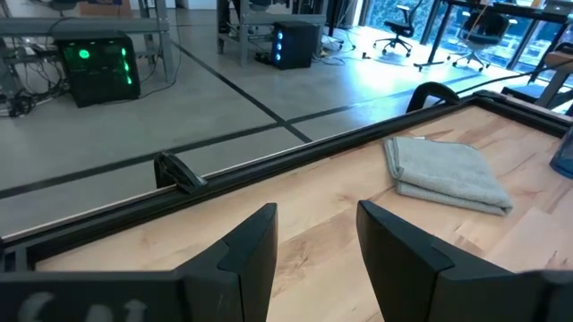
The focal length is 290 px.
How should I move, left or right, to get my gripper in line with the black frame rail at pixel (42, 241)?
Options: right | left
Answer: left
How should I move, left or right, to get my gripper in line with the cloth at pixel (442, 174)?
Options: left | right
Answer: right
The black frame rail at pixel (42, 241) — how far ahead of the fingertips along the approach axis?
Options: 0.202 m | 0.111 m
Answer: 0.111 m
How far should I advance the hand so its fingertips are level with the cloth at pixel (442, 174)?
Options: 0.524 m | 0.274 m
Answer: 0.274 m
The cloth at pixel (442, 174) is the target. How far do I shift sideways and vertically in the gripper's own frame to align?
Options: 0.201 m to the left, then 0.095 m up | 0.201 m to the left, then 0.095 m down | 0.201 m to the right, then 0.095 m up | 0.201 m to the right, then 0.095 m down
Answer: 0.201 m to the right, then 0.095 m down
